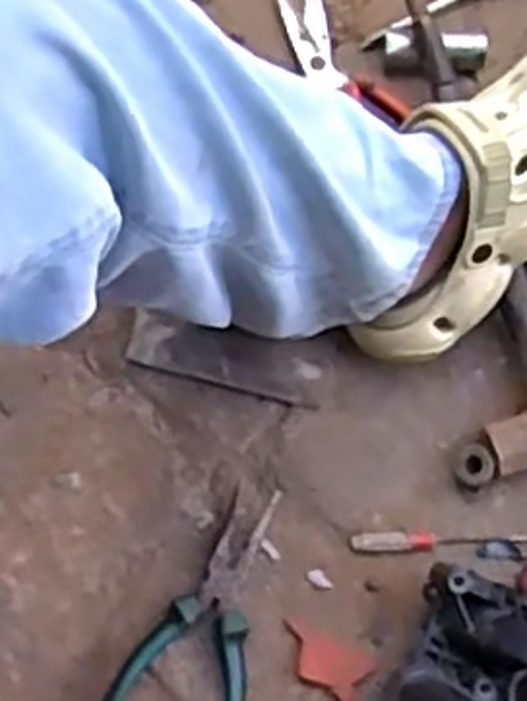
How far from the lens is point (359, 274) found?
0.65 metres

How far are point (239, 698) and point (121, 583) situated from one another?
0.10 meters

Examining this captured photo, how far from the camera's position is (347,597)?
74.9cm

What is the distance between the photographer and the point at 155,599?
0.75 meters

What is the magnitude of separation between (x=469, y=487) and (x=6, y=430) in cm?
30.7

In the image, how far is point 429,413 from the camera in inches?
30.77

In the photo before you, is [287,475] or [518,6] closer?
[287,475]

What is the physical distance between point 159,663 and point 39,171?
0.43 m

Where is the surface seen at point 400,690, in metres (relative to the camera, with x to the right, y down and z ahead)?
(0.083, 0.207, 0.711)

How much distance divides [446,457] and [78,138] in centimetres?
41.4

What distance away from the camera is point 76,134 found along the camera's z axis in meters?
0.41

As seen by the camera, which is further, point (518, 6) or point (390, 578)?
point (518, 6)

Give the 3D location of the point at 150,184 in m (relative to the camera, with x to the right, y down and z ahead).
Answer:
(-0.044, -0.065, 0.458)

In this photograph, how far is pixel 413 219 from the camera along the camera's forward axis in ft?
2.21

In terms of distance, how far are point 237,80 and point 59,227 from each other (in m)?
0.13

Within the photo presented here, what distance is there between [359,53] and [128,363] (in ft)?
0.92

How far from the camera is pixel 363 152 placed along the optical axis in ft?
2.08

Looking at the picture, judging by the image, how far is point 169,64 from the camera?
0.45m

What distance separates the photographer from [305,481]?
2.523 ft

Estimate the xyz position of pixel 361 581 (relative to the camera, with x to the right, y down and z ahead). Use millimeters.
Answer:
(63, 149, 752)
